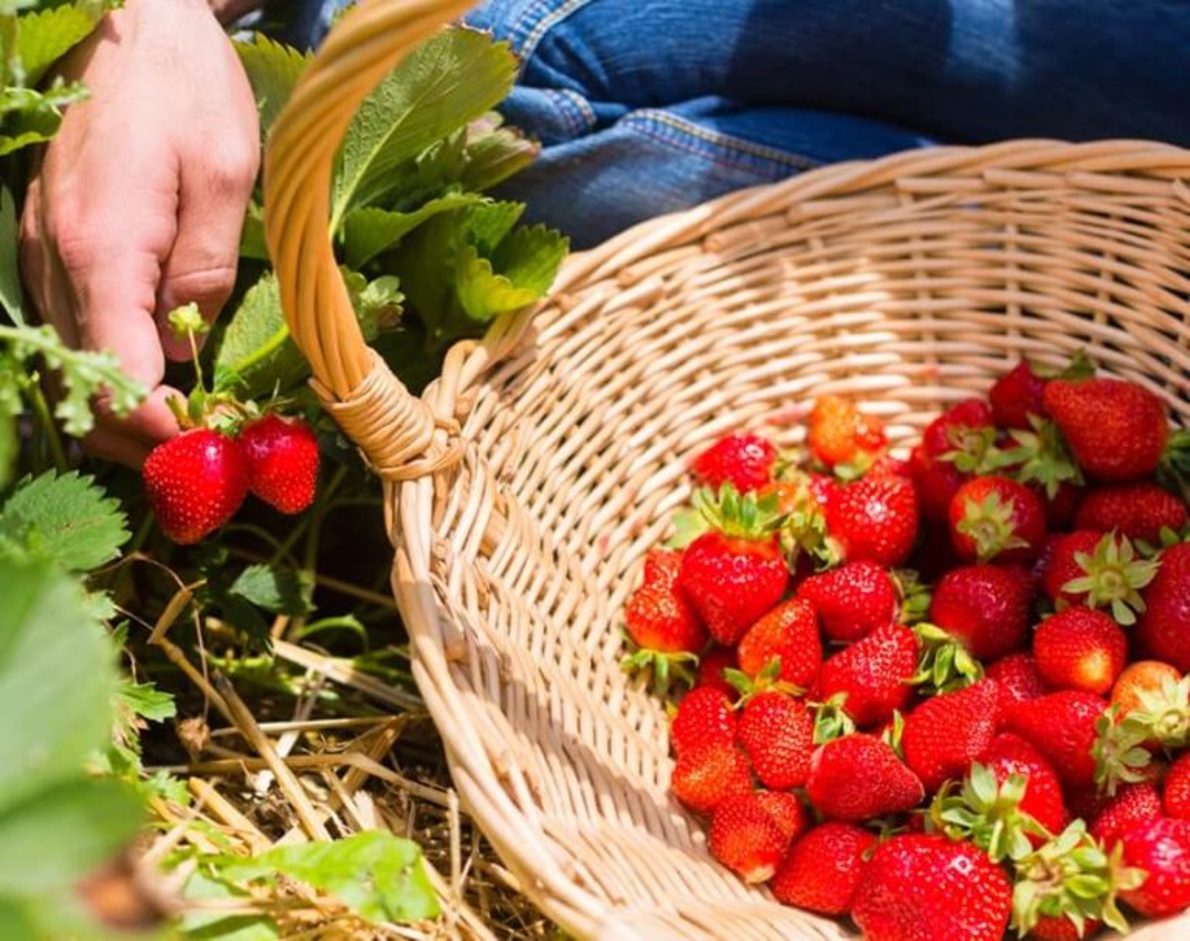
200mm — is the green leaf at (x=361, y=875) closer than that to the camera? no
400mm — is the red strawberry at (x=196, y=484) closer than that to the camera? no
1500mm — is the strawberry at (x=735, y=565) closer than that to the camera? yes
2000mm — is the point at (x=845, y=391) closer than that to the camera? yes
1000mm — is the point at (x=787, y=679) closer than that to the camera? yes
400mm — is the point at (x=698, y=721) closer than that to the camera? no
